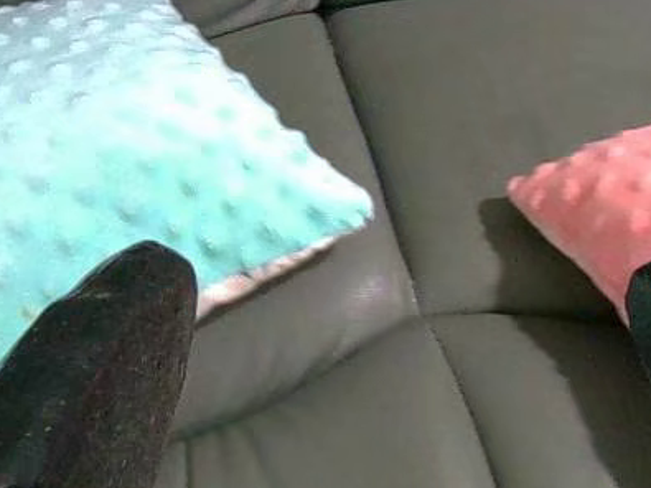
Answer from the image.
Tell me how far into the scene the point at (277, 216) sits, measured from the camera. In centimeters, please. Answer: Roughly 31.6 centimeters.
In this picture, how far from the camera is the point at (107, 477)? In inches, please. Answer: Roughly 2.8 inches.
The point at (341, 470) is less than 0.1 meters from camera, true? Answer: No.
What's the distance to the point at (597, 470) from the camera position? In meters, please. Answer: Roughly 0.291 meters.
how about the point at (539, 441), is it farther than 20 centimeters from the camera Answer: Yes.
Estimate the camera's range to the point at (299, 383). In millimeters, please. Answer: Roughly 352 millimeters.
